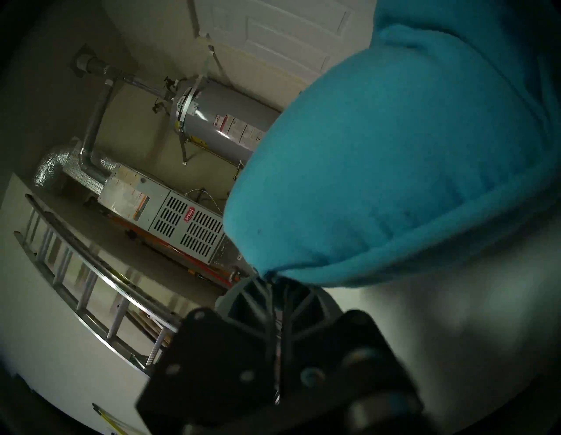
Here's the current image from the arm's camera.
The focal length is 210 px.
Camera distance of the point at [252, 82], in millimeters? 1789
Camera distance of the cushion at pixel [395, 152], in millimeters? 61
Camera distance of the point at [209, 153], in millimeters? 2269
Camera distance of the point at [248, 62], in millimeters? 1592
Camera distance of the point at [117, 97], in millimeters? 2188
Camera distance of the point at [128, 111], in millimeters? 2199
